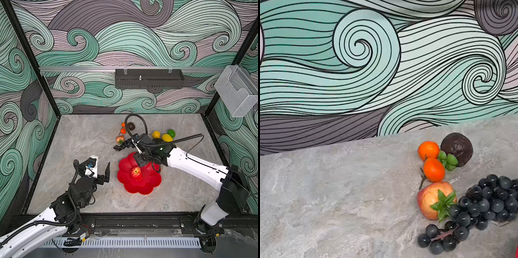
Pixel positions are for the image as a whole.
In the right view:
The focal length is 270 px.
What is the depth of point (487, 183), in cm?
40.6
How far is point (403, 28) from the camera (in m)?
0.57
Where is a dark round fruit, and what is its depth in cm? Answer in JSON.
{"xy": [458, 148], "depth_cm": 49.5}
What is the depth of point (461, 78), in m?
0.66
